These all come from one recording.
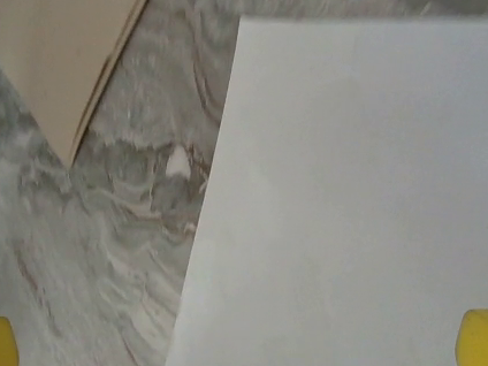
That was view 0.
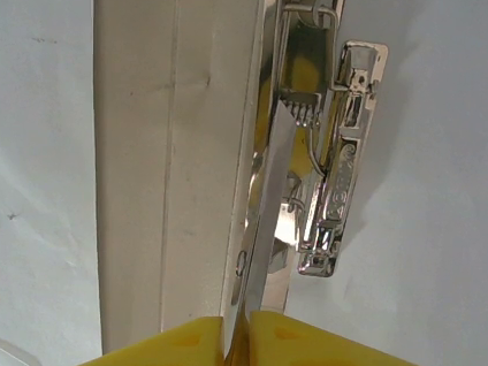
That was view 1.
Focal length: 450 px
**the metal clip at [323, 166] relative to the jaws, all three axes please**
Right by 2.3cm / up by 2.1cm / forward by 3.7cm

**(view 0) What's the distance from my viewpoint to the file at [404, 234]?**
15.7cm

